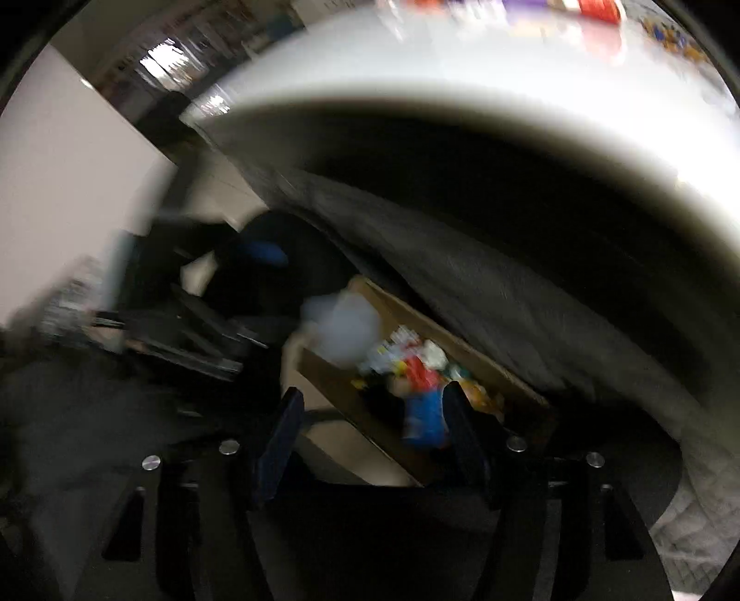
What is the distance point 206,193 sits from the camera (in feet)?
5.15

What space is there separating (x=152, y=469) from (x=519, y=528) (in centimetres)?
9.2

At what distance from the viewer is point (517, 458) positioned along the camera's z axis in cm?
6.5

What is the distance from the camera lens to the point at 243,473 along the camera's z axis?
64mm

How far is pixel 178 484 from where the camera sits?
0.06 meters

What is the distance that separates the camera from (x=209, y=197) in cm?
152.1

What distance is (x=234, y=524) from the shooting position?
44 millimetres

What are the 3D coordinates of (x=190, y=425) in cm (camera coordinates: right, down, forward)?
(-8.5, 4.9, 10.6)

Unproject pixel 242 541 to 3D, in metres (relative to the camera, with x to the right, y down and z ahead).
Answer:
(-0.027, 0.045, 0.040)

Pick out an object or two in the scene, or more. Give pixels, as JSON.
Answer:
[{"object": "pale container", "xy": [347, 331]}]

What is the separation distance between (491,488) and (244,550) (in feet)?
0.19

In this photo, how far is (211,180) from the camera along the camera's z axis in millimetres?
1640

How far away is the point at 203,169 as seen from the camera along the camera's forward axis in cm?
179.8
